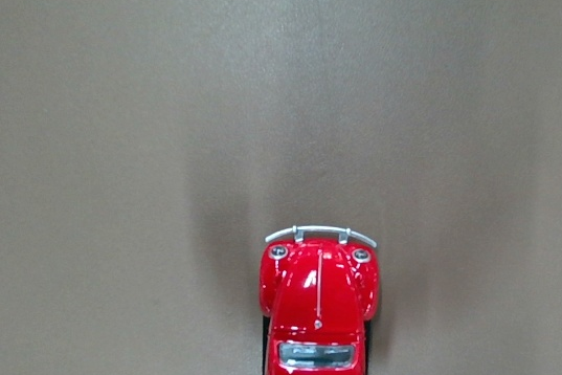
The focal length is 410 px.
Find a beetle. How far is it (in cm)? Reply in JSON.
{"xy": [319, 280], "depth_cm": 14.5}
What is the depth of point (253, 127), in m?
0.162
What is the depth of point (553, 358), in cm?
17.6
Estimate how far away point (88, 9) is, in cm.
15.6
